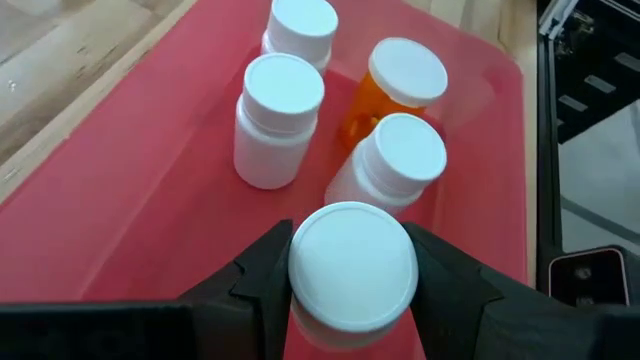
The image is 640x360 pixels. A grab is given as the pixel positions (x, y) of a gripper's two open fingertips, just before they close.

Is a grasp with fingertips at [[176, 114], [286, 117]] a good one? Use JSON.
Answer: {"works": false, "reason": "finger_hits_object"}

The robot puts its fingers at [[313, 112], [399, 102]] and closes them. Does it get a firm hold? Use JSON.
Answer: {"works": false, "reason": "finger_hits_object"}

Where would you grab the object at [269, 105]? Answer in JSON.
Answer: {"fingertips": [[214, 109], [332, 138]]}

